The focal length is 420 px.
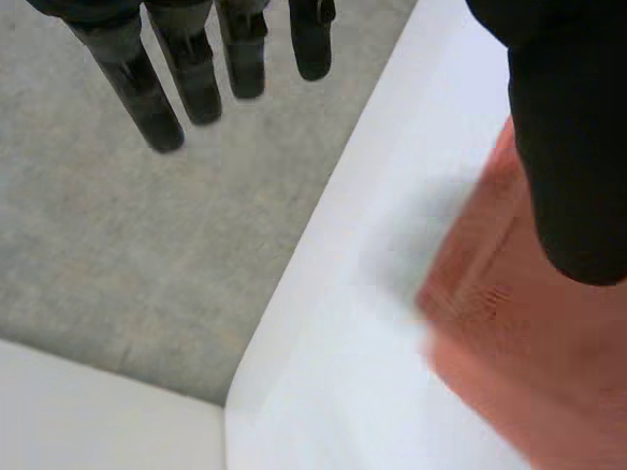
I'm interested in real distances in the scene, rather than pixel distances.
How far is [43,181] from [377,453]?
449 mm

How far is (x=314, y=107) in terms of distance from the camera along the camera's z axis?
523 mm

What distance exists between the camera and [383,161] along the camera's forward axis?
397mm

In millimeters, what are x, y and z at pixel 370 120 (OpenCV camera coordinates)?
(67, -133, 488)

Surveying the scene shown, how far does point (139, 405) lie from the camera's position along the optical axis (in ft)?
1.573

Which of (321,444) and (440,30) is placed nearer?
(321,444)

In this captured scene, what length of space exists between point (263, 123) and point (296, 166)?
6.6 cm

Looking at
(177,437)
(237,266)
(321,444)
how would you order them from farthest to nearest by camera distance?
(237,266)
(177,437)
(321,444)

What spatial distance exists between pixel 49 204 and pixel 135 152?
4.36 inches

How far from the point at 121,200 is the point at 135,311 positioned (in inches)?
5.43

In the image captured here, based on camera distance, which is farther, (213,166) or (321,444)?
(213,166)

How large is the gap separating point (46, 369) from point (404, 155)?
444 millimetres

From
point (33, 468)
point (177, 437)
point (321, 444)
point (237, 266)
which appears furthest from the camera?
point (237, 266)

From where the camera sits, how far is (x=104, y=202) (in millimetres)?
491

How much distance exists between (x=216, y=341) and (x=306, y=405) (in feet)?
0.806

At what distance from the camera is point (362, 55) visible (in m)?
0.524

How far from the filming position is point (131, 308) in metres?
0.520

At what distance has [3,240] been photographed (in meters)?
0.476

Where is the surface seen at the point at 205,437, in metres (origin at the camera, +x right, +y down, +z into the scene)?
(-0.122, 0.229, 0.476)

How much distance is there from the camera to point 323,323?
373mm

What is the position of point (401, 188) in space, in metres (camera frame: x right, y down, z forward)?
(0.071, -0.038, 0.341)

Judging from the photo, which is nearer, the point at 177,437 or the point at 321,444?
the point at 321,444

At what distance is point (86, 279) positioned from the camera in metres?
0.502
